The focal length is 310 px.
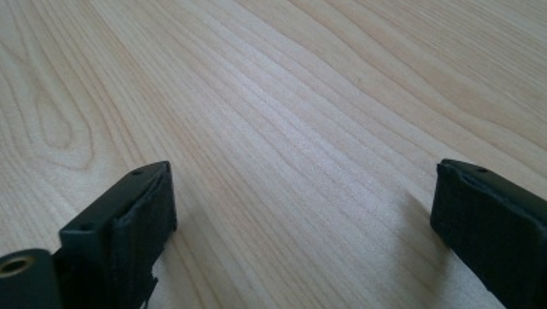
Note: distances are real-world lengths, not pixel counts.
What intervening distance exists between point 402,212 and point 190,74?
0.322 feet

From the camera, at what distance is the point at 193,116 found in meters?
0.120

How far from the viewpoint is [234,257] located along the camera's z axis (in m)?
0.095

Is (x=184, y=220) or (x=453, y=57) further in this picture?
(x=453, y=57)

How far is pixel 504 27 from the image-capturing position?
0.475 feet

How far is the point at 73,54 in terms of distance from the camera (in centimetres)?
13.5

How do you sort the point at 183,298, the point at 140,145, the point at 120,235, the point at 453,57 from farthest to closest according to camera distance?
1. the point at 453,57
2. the point at 140,145
3. the point at 183,298
4. the point at 120,235

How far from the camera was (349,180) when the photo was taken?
108mm

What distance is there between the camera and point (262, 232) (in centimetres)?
9.9

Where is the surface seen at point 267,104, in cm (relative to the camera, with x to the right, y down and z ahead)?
(-0.2, -2.0, 12.2)

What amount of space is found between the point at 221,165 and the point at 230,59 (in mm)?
51

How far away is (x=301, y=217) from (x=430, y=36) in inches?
4.19

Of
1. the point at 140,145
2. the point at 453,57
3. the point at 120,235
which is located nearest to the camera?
the point at 120,235

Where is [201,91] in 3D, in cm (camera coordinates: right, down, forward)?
(-2.9, -2.5, 12.5)

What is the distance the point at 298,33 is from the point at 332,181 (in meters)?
0.074

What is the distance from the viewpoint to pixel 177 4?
0.151 m

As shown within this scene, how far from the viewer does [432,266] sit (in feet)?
0.309

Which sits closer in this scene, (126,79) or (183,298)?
(183,298)

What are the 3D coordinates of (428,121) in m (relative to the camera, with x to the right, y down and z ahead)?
(0.060, -0.013, 0.119)

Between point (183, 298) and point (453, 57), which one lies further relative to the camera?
point (453, 57)

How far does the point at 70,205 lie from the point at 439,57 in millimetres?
157

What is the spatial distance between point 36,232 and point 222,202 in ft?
0.197

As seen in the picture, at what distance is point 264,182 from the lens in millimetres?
107
